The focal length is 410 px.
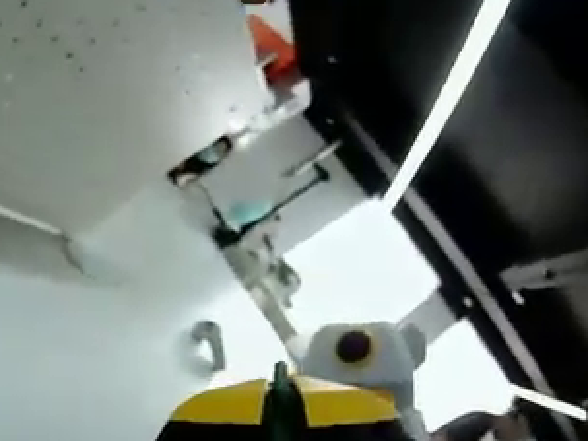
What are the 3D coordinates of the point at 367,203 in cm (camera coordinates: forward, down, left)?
(600.6, -24.8, -108.4)

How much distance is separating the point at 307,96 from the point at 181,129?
5.229 meters

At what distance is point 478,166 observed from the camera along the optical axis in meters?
3.521

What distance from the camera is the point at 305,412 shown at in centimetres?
8.6

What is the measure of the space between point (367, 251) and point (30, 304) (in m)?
5.648

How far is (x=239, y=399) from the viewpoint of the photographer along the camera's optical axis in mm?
94

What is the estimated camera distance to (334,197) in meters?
5.966

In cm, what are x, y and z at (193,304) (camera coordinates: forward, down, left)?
(102.3, 21.6, 25.6)

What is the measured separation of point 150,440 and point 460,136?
11.756 ft

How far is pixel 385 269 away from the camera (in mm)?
5840

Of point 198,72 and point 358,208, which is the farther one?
point 358,208

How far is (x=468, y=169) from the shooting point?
12.138 feet

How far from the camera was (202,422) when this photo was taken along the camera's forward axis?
3.17 inches

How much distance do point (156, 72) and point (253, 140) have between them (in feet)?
17.025

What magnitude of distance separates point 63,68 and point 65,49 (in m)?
0.023

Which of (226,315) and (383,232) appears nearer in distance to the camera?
(226,315)

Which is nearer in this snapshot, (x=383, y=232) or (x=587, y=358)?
(x=587, y=358)

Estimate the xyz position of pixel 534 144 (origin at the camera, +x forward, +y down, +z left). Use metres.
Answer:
(2.713, -0.534, -1.833)

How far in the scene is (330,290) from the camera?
563.6cm

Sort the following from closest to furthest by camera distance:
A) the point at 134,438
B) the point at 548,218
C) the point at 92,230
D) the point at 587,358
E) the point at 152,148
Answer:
the point at 134,438, the point at 152,148, the point at 92,230, the point at 548,218, the point at 587,358

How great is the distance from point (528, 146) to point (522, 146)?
61mm

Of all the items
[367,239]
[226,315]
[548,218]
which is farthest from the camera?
[367,239]

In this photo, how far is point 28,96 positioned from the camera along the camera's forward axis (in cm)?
31.1
